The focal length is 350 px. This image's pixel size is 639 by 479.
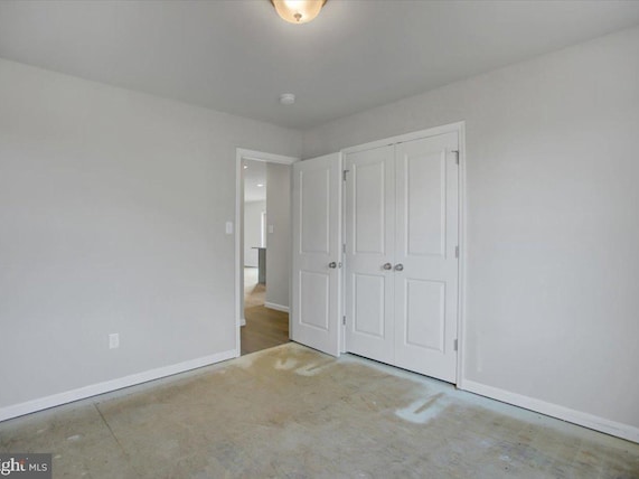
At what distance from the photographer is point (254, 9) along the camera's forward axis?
1.86 metres

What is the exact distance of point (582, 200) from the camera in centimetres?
216

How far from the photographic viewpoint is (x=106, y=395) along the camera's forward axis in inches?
108

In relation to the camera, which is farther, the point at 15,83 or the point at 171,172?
the point at 171,172

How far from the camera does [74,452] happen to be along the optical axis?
2027 millimetres

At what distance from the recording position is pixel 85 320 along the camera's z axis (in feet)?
8.94

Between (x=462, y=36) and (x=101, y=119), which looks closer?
(x=462, y=36)

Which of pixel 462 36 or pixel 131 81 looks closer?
pixel 462 36

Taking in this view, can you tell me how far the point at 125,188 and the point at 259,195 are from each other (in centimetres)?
820

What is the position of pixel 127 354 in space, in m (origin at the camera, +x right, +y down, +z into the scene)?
(-1.56, 0.93, 2.92)

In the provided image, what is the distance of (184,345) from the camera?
323 centimetres

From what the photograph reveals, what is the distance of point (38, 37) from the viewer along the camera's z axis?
216 cm

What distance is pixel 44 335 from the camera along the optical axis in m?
2.56

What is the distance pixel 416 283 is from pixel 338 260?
84cm

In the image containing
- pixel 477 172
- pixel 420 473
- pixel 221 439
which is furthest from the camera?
pixel 477 172

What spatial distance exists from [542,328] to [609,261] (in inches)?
23.3

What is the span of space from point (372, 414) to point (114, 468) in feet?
4.97

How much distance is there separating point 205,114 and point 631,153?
3.28 metres

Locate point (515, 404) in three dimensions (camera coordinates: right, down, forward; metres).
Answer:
(1.39, 1.17, 2.43)

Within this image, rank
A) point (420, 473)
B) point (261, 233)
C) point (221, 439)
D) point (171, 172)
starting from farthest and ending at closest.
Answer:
point (261, 233) > point (171, 172) > point (221, 439) > point (420, 473)

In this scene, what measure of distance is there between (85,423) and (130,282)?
1.03 meters

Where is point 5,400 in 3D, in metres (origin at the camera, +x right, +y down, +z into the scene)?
(-2.09, 1.07, 2.42)

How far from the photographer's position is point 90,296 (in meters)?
2.74
